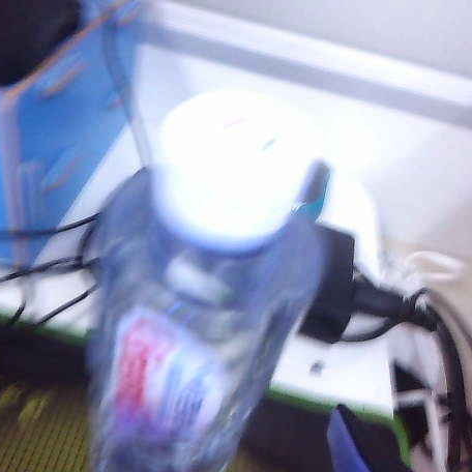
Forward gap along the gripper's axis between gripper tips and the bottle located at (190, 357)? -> Something like 0.015 m.
